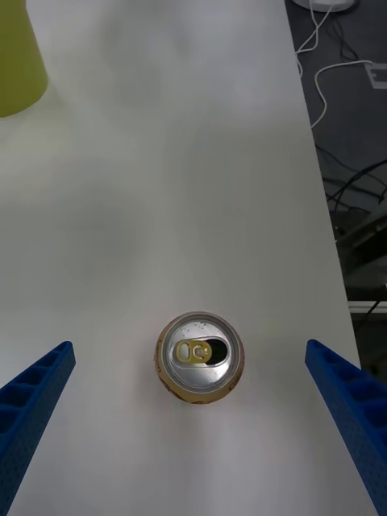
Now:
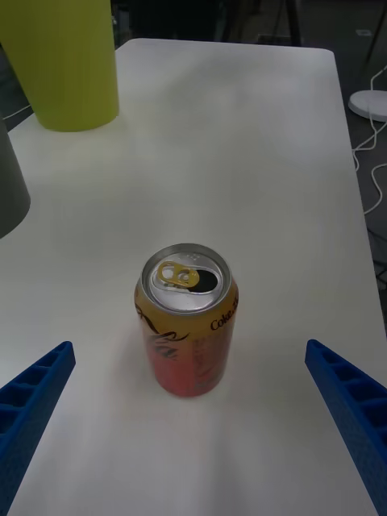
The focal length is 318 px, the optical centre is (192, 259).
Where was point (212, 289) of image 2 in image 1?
[225, 358]
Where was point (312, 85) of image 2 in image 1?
[257, 15]
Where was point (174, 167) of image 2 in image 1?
[132, 155]
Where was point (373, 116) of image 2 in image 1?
[314, 5]
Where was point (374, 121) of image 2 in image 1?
[315, 12]
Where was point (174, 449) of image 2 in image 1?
[201, 451]
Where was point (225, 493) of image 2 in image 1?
[247, 475]
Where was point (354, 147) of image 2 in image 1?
[296, 50]
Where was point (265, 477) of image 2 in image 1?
[274, 455]
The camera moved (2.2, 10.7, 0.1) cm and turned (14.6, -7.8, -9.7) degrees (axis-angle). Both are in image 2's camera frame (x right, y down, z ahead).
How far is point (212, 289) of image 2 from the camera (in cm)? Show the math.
In image 1: (225, 358)
Lens distortion: small
Without the rotation = (225, 358) rotated by (-14.6, 7.8, 9.7) degrees = (249, 469)
Shift in y = 469 - 289 = 180 px
Pixels from centre = 469 - 259 = 210 px
Depth = (focal length * move down - pixels from centre * move ahead) / shift = (318 * 10.7 - 210 * 0.1) / 180 = (3402.6 - 21) / 180 = 3381.6 / 180 = 18.8 cm
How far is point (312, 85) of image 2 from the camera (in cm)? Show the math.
In image 1: (257, 15)
Lens distortion: small
Without the rotation = (257, 15) rotated by (-14.6, 7.8, 9.7) degrees = (322, 133)
Shift in y = 133 - 85 = 48 px
Pixels from centre = 133 - 259 = -126 px
Depth = (focal length * move down - pixels from centre * move ahead) / shift = (318 * 10.7 - (-126) * 0.1) / 48 = (3402.6 - (-12.6)) / 48 = 3415.2 / 48 = 71.1 cm
